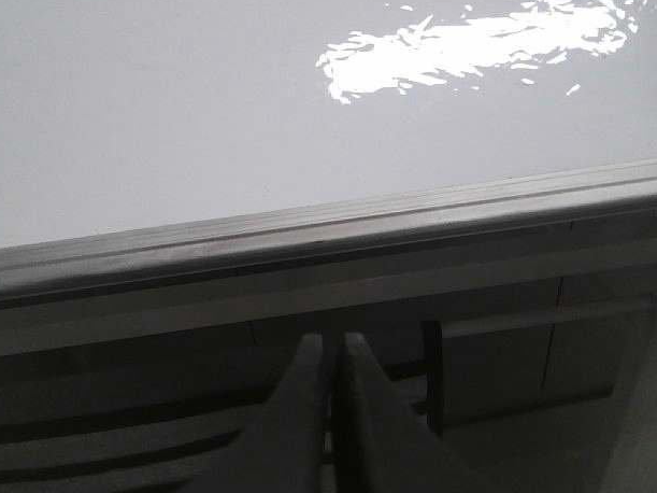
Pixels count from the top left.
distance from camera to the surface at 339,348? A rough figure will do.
It's roughly 4 in from the lens.
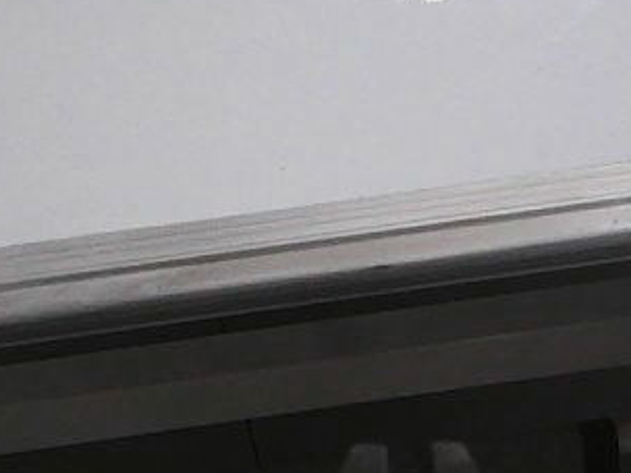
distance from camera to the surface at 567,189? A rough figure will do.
It's roughly 9 in from the lens.
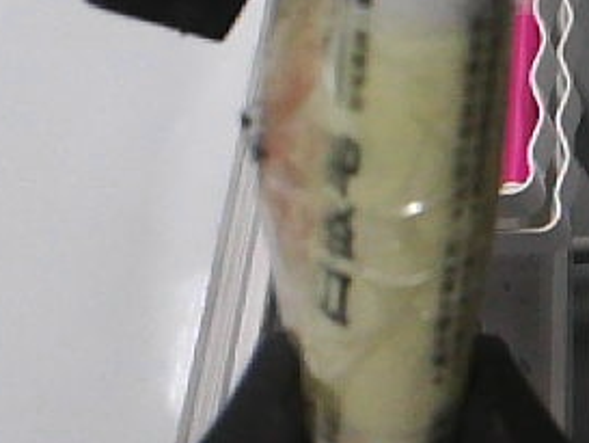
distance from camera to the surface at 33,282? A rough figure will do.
It's roughly 11 in from the lens.
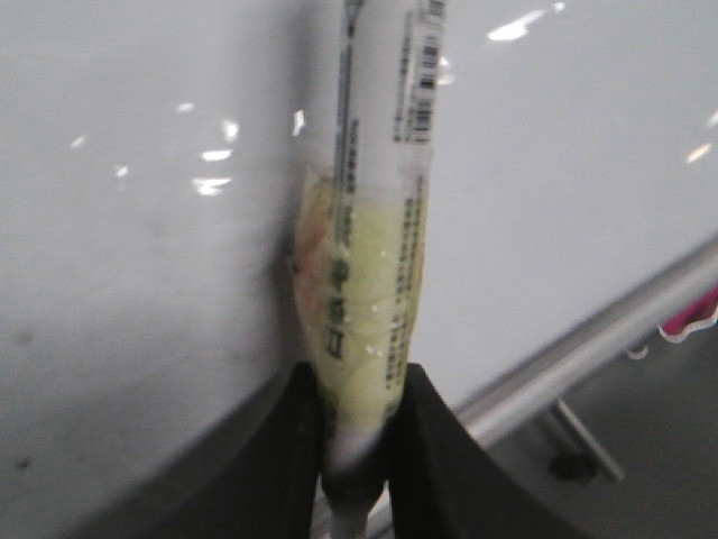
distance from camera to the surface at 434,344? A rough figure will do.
It's roughly 6 in from the lens.
